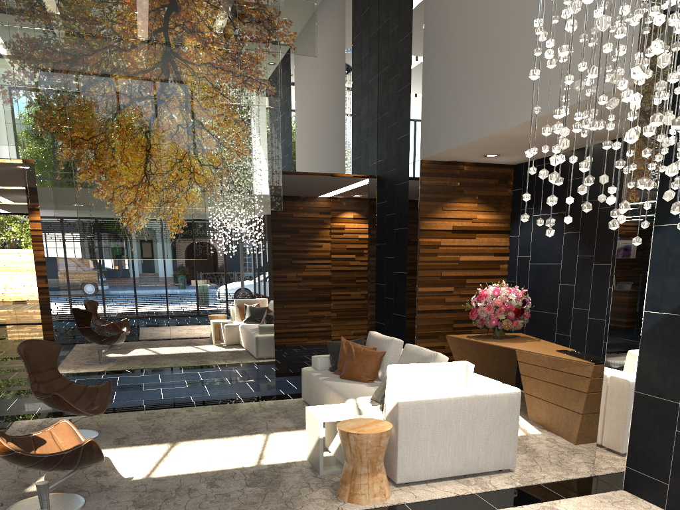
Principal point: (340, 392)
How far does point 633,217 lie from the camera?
3.91m

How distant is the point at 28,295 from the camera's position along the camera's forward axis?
15.1 metres

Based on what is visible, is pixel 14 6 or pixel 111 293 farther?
pixel 111 293

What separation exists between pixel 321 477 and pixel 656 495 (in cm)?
236

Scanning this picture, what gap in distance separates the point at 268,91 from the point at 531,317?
161 inches

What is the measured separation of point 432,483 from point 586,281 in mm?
3270

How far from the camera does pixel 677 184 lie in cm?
227

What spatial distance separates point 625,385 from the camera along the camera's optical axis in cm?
409

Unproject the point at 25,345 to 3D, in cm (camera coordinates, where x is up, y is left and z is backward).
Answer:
(43, 291, -531)

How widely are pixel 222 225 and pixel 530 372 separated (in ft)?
14.4

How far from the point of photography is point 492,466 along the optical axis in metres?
4.44

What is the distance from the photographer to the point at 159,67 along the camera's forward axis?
6.12 meters

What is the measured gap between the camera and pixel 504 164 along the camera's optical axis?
712 centimetres

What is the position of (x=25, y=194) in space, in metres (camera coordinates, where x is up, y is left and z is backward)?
(3.54, 5.61, -10.22)

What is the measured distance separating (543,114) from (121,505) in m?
4.47

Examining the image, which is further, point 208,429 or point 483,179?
point 483,179

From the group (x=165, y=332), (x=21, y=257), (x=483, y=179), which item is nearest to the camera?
(x=483, y=179)

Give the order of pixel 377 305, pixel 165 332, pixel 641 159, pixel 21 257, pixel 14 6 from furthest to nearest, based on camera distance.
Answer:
1. pixel 21 257
2. pixel 377 305
3. pixel 165 332
4. pixel 14 6
5. pixel 641 159

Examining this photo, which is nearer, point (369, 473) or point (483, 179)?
point (369, 473)

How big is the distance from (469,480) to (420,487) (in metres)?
0.42

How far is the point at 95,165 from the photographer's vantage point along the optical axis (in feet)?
20.1

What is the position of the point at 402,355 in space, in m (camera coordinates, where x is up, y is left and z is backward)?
(0.35, -0.60, -5.49)

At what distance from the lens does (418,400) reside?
412 centimetres
